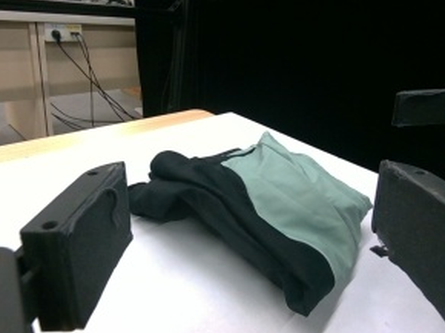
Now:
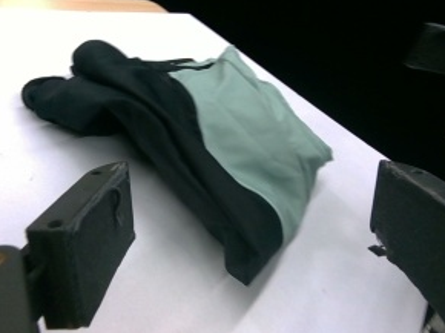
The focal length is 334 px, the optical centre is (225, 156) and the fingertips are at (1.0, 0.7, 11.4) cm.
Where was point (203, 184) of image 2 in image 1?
[258, 241]
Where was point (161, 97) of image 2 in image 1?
[216, 181]
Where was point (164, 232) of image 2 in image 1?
[236, 287]
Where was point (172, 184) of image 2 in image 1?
[235, 246]
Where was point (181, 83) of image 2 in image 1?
[231, 168]
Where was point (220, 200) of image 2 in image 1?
[273, 250]
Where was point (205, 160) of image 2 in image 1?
[258, 223]
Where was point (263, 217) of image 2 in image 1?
[311, 259]
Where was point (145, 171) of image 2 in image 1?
[214, 241]
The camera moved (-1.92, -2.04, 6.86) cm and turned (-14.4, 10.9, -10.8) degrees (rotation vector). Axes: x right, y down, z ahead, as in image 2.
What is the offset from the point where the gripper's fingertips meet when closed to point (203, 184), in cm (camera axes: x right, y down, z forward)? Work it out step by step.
Match in image 1: (258, 241)
Lens distortion: small
Corrected for the turn = (258, 241) rotated by (14.4, -10.9, 10.8) degrees = (186, 154)
Disparity in y = 154 - 184 = -30 px
Pixels from centre = 154 - 156 = -2 px
Depth = (focal length · move down - pixels from centre · move ahead) / disparity = (334 · (-2.04) - (-2) · 6.86) / (-30) = (-681.36 - (-13.72)) / (-30) = -667.64 / (-30) = 22.3 cm
Right of the camera = (x - centre x) · depth / focal length = (203 - 225) · 22.3 / 334 = -1.5 cm
Down from the camera = (y - centre y) · depth / focal length = (184 - 156) · 22.3 / 334 = 1.9 cm
Offset = (right, down, depth) - fingertips = (-1.5, 1.9, 22.3) - (1.0, 0.7, 11.4) = (-2.5, 1.2, 10.9) cm
Would closing now pinch that exact spot? no
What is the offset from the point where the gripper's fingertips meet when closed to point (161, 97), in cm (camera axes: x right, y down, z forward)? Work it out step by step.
Match in image 1: (216, 181)
Lens distortion: small
Corrected for the turn = (216, 181) rotated by (14.4, -10.9, 10.8) degrees = (154, 88)
Disparity in y = 88 - 97 = -9 px, too small to triangulate
Depth by eye ≈ 23.7 cm
Right of the camera = (x - centre x) · depth / focal length = (161 - 225) · 23.7 / 334 = -4.5 cm
Down from the camera = (y - centre y) · depth / focal length = (97 - 156) · 23.7 / 334 = -4.2 cm
Offset = (right, down, depth) - fingertips = (-4.5, -4.2, 23.7) - (1.0, 0.7, 11.4) = (-5.5, -4.9, 12.3) cm
Would closing now pinch that exact spot? no
